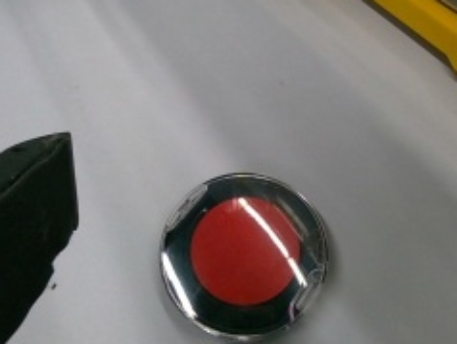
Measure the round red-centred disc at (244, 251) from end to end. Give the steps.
True size ≈ 4.1 cm
Opposite edges: (191, 251), (298, 251)
Size in the image = 298 - 191 = 107 px
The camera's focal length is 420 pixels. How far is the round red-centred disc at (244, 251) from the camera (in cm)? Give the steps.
Distance = focal length * true size / size in the image = 420 * 4.1 / 107 = 16.1 cm
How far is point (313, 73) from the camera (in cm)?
21.4
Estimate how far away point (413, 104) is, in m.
0.200
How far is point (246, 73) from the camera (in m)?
0.216
